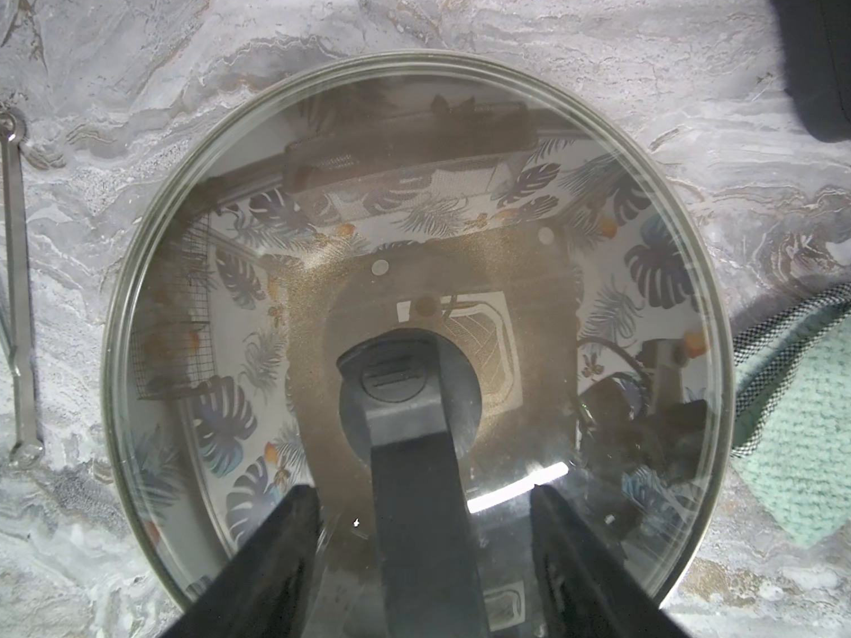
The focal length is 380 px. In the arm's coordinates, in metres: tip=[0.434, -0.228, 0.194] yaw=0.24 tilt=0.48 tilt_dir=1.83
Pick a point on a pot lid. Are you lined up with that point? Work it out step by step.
Pot lid: at (301, 267)
Going straight down, the gripper lands at: (426, 449)
Gap right in the image: about -0.088 m
Gap up in the image: about 0.072 m
Image right, in the arm's axes = (cos(yaw), sin(yaw)) = (cos(0.24), sin(0.24)) = (0.971, 0.238)
Image up, in the arm's axes = (-sin(yaw), cos(yaw)) = (-0.238, 0.971)
Move = gap right * image right + gap up * image up = -0.088 * (0.971, 0.238) + 0.072 * (-0.238, 0.971) = (-0.103, 0.049) m
New position = tip + move = (0.434, -0.228) + (-0.103, 0.049) = (0.331, -0.179) m
Distance to move = sqrt((-0.103)^2 + 0.049^2) = 0.114 m
Lined up (within 0.02 m)? 0.114 >= 0.02, so no
